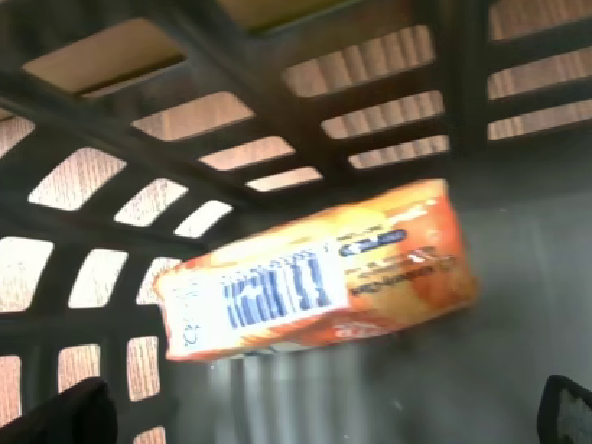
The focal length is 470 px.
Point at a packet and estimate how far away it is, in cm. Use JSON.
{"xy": [353, 272], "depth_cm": 10.0}
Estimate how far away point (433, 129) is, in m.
0.113
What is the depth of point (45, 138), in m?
0.087
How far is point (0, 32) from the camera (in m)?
0.064
